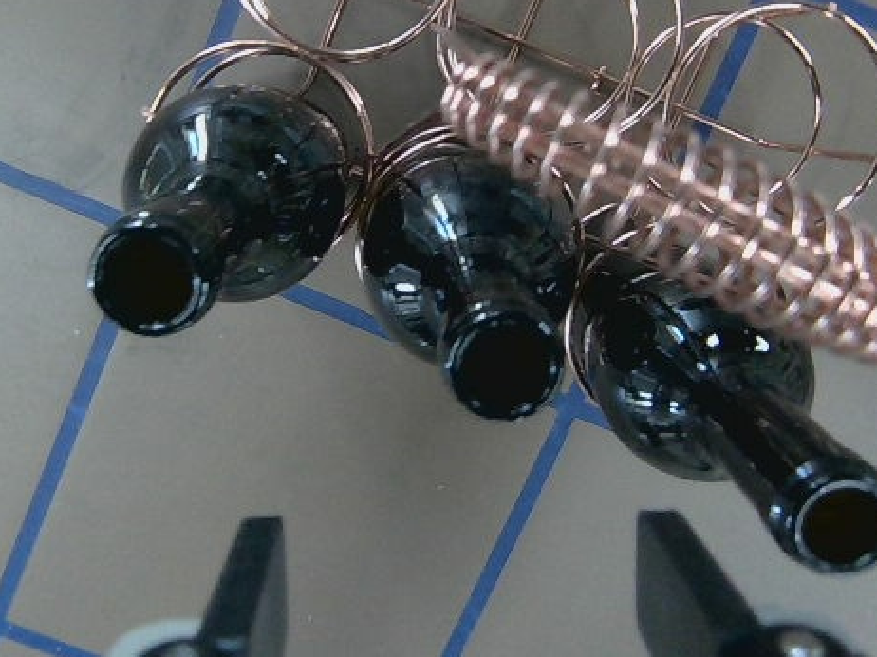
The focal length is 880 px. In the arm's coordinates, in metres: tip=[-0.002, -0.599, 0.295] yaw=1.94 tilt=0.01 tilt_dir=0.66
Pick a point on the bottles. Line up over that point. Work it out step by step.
Bottles: pixel (238, 185)
Where the gripper would land: (416, 285)
Error right in the image ≈ -0.054 m
Error up in the image ≈ 0.064 m
Image right, in the arm's axes = (cos(yaw), sin(yaw)) = (cos(1.94), sin(1.94)) = (-0.361, 0.933)
Image up, in the arm's axes = (-sin(yaw), cos(yaw)) = (-0.933, -0.361)
Move = error right · image right + error up · image up = -0.054 · (-0.361, 0.933) + 0.064 · (-0.933, -0.361) = (-0.040, -0.073) m
New position = tip + move = (-0.002, -0.599) + (-0.040, -0.073) = (-0.042, -0.672) m
Length of the move = √((-0.040)² + (-0.073)²) = 0.083 m
Lined up before the move (within 0.02 m)? 0.083 ≥ 0.02, so no
